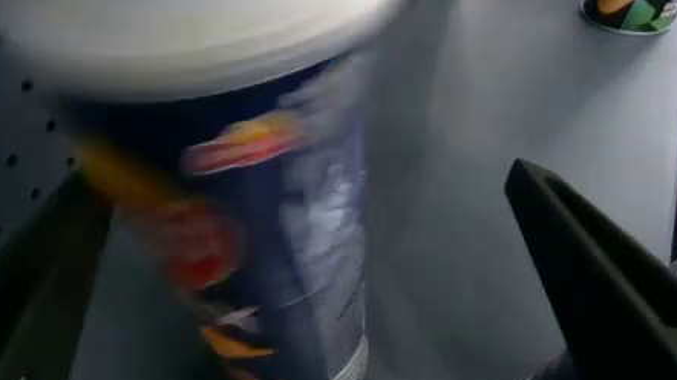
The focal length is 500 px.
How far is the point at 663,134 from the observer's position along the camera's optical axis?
341 mm

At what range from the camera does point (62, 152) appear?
25.6cm

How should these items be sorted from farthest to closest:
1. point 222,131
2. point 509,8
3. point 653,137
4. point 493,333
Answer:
point 509,8
point 653,137
point 493,333
point 222,131

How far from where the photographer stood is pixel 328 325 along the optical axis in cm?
15.1

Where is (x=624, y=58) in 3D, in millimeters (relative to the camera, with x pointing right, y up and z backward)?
(207, 96, -395)

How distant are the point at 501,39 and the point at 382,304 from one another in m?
0.26

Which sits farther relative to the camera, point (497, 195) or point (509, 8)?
point (509, 8)

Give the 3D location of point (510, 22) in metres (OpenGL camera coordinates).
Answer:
(0.140, 0.138, -0.433)

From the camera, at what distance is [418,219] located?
300mm

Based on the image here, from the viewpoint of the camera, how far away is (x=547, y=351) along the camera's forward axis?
247mm

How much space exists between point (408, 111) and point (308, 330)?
24.5cm

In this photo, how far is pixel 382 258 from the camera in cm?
28.3

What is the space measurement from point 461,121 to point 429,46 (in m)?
0.09

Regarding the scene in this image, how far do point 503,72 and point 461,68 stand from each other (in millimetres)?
30

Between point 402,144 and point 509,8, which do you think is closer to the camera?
point 402,144

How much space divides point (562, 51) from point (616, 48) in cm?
3.8

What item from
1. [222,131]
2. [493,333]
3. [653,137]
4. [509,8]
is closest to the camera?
[222,131]

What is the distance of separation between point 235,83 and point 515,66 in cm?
35.8

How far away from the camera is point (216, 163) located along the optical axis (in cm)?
8.7

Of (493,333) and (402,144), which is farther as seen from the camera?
(402,144)

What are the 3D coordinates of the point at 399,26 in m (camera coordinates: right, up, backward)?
(0.049, 0.138, -0.435)

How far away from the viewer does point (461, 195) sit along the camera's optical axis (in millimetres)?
312

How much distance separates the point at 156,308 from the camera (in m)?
0.26
